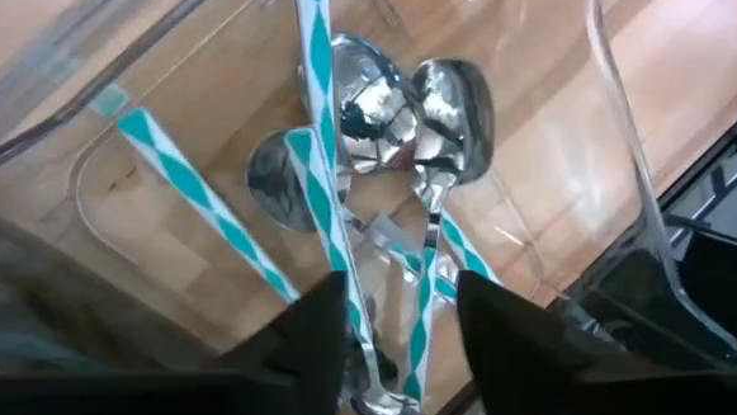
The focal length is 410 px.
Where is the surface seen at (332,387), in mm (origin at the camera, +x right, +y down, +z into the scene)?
(-7, 36, 82)

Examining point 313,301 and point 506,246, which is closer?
point 313,301

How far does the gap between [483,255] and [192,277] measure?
0.514 ft

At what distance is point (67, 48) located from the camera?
13.2cm

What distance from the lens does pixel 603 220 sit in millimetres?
271

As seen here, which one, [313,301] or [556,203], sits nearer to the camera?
[313,301]

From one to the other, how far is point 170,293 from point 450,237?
5.37 inches

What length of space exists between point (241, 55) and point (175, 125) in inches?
1.40

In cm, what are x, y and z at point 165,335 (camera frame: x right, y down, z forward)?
(-8.9, 5.6, 17.7)

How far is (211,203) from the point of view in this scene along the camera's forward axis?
0.162 metres

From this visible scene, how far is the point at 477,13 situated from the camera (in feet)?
0.606

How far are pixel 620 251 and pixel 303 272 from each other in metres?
0.227

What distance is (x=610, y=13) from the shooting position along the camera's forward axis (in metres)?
0.213

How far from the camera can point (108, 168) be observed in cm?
14.8

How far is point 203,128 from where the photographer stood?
156 mm

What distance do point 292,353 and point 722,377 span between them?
5.2cm

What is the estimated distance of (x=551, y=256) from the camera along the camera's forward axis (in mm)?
264

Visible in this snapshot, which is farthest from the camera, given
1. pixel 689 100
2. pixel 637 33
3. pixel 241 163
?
pixel 689 100

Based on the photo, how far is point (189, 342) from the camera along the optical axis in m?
0.183

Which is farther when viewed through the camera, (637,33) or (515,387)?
(637,33)

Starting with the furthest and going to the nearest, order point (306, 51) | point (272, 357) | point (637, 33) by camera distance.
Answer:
1. point (637, 33)
2. point (306, 51)
3. point (272, 357)

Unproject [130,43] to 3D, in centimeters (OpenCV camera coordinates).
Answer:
(-8.1, -5.5, 13.9)

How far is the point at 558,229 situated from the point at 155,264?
0.226m
